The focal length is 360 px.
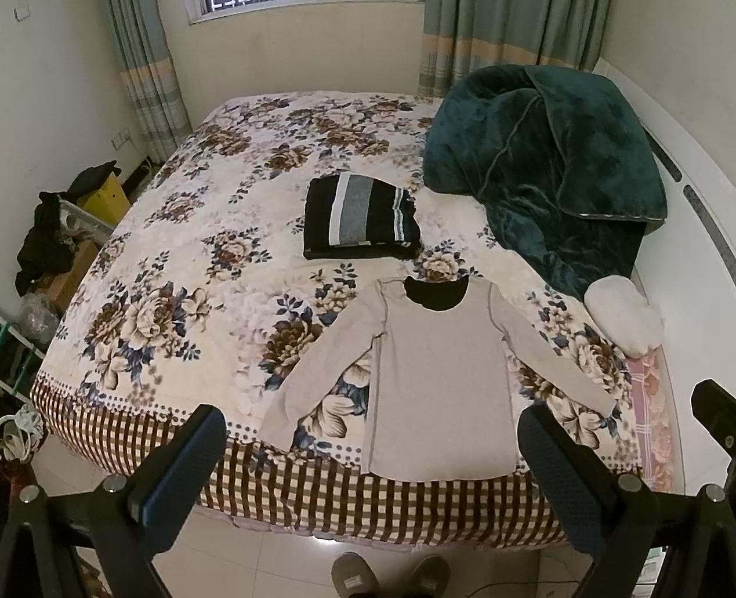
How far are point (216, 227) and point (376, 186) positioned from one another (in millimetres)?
503

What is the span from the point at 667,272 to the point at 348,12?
1.728 m

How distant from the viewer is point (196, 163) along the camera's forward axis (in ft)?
4.011

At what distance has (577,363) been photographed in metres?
0.735

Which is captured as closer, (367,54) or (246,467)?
(246,467)

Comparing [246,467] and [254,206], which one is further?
[254,206]

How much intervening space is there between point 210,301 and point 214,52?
171.0 cm

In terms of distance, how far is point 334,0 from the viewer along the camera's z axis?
50.46 inches

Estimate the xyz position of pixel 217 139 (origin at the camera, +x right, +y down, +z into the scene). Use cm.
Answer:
(-64.2, -67.9, 131.2)

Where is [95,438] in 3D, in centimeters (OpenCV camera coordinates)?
(-65.0, 33.2, 61.6)

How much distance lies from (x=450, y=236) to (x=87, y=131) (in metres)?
2.233

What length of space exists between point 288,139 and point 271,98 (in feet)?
1.521

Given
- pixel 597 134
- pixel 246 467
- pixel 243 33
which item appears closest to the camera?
pixel 246 467

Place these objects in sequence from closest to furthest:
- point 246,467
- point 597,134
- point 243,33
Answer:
point 246,467, point 597,134, point 243,33

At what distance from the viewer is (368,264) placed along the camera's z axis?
907 mm

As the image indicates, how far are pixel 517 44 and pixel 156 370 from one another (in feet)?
6.156

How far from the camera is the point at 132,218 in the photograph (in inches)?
42.17

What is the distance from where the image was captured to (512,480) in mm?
595

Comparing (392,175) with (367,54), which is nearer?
(392,175)

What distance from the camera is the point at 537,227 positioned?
36.10 inches

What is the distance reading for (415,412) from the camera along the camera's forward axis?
68.5 cm

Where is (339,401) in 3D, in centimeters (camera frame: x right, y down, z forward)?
(-5.8, 20.7, 70.0)

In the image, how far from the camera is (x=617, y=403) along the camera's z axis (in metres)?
0.672
